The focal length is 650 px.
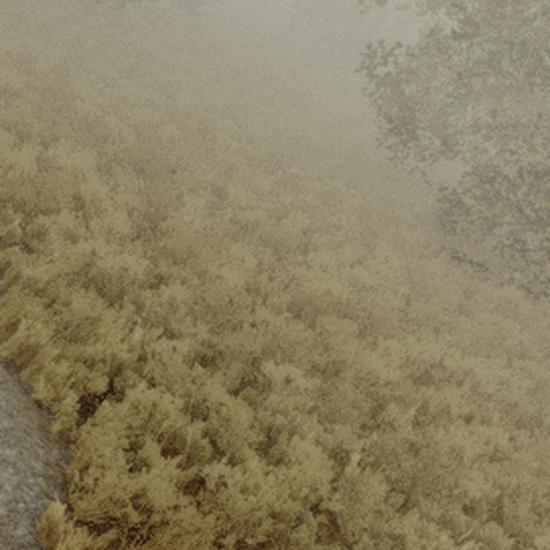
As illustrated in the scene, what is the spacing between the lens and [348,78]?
30.7 meters

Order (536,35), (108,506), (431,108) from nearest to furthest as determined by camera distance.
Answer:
(108,506)
(536,35)
(431,108)

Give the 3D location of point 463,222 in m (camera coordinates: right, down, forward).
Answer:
(3.61, -0.97, 14.48)

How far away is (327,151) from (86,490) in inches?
518

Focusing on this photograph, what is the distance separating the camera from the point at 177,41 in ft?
75.8

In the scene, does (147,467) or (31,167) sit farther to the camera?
(31,167)

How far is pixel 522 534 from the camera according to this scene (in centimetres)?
672

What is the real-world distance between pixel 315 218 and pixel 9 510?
880cm

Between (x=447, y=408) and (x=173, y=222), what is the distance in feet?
14.1

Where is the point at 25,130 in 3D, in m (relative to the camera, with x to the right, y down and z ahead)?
(-4.21, -2.43, 10.60)

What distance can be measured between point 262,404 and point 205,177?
625cm

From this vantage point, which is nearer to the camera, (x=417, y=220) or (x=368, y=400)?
(x=368, y=400)

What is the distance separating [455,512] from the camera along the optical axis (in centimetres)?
641

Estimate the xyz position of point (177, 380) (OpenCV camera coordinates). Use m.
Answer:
(-0.95, 1.02, 6.13)

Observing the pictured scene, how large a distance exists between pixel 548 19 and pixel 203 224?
9007mm

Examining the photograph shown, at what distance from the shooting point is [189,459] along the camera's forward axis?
18.8ft

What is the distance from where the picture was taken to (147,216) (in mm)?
9688

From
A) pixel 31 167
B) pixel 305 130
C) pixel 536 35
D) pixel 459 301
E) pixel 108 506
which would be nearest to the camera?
pixel 108 506

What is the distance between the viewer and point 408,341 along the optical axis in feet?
29.0

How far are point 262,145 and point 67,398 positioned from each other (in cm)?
1104

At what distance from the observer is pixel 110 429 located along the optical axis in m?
5.18

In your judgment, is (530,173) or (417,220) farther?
(417,220)

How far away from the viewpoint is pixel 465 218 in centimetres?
1473
